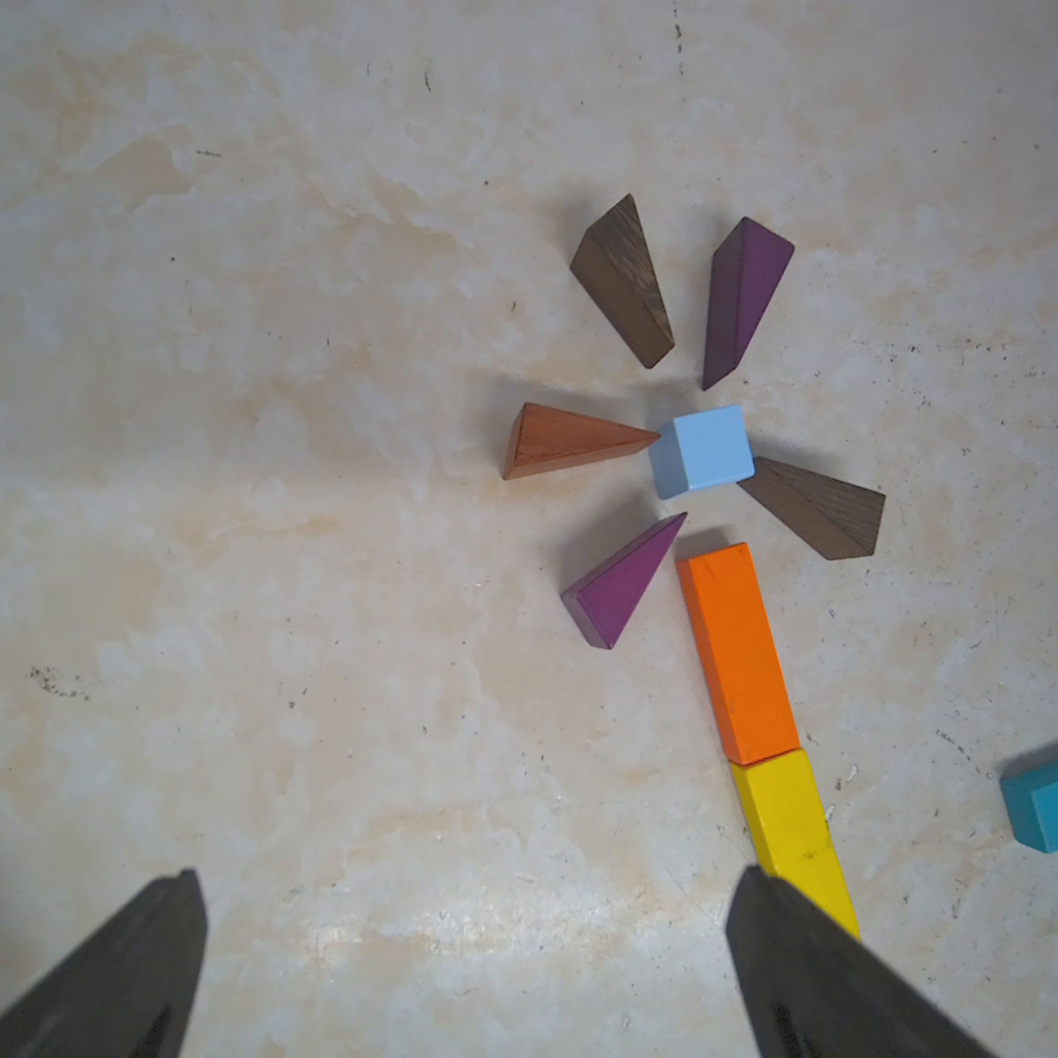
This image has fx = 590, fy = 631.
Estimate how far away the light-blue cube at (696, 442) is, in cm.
23.1
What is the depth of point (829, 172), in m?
0.287
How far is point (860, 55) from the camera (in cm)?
29.1
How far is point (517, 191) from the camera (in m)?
0.274
